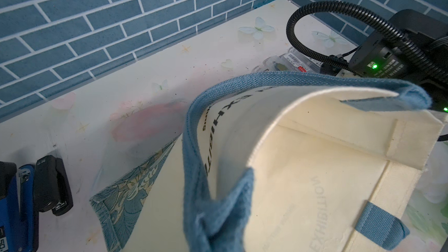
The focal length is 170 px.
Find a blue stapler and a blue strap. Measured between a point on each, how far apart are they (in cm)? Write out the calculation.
Blue stapler: pixel (22, 235), depth ≈ 28.2 cm
Blue strap: pixel (378, 225), depth ≈ 19.6 cm
Offset in the image plane ≈ 50.6 cm
Depth offset = 28.2 − 19.6 = 8.6 cm
Total distance = √(offset in the image plane² + depth offset²) = √(50.6² + 8.6²) = 51.3 cm
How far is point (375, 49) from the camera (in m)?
0.203
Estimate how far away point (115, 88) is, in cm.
45.2
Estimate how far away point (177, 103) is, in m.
0.435
